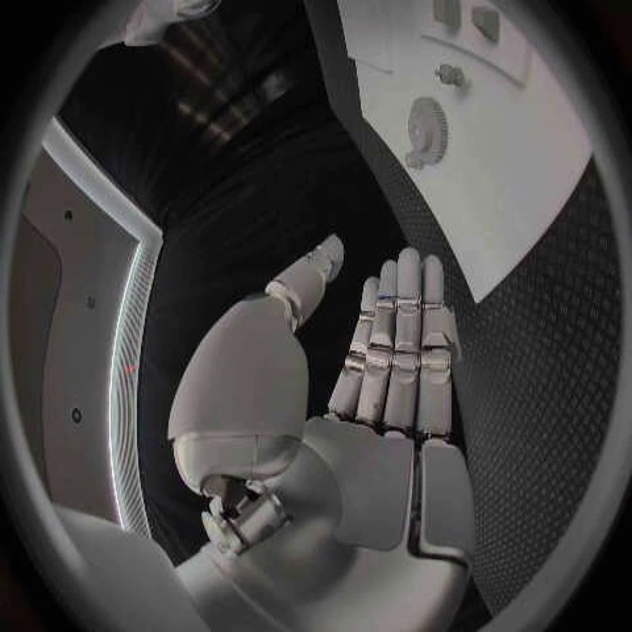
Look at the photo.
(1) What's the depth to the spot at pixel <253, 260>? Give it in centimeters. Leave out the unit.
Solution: 121.6
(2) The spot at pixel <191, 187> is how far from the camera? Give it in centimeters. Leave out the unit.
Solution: 113.9
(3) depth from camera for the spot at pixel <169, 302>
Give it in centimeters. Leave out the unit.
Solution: 129.2
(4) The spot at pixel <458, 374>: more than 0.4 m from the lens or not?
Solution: No
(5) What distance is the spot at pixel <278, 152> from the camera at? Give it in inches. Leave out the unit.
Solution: 49.0
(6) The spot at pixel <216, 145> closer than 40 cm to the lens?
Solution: No
